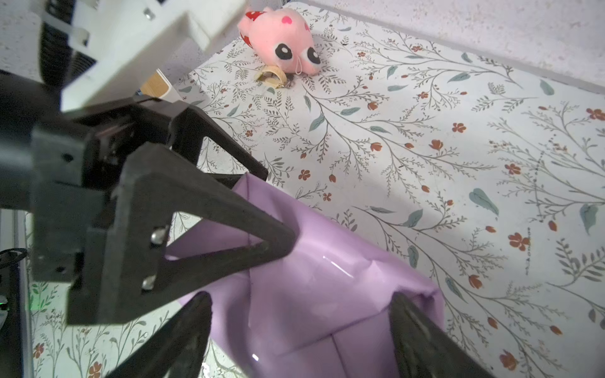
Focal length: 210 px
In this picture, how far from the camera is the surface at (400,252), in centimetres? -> Looks like 22.5 centimetres.
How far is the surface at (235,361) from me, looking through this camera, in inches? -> It's about 4.0 inches away.
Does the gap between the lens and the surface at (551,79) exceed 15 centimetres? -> yes
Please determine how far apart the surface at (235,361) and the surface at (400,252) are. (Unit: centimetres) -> Close to 18.6 centimetres.
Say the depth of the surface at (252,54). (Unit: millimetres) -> Its depth is about 467 millimetres.
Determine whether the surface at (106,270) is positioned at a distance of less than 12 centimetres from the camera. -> yes
